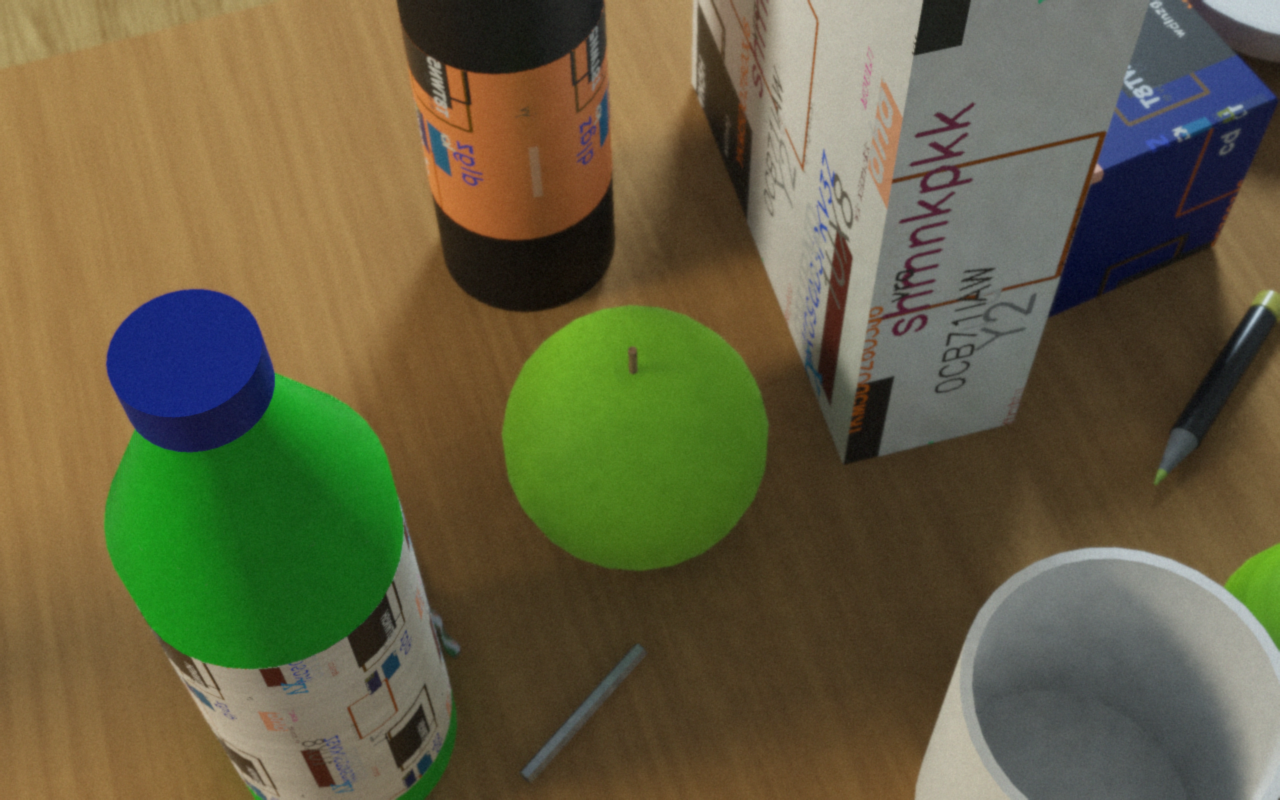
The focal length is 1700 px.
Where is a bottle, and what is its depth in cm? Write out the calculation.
Pixel: (273, 561)
Edges: (129, 592), (403, 516)
Span in pixels = √((403 − 129)² + (592 − 516)²) = 284 px
Real span ≈ 6.1 cm
Distance = focal length × real span / span in pixels = 1700 × 6.1 / 284 = 36.5 cm
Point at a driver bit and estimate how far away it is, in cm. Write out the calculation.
Pixel: (582, 713)
Edges: (523, 778), (642, 647)
Span in pixels = √((642 − 523)² + (778 − 647)²) = 177 px
Real span ≈ 5.2 cm
Distance = focal length × real span / span in pixels = 1700 × 5.2 / 177 = 49.9 cm
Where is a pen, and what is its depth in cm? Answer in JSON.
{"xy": [1221, 380], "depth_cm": 54.2}
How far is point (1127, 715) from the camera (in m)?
0.487
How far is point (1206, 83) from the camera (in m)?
0.524
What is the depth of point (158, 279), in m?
0.583
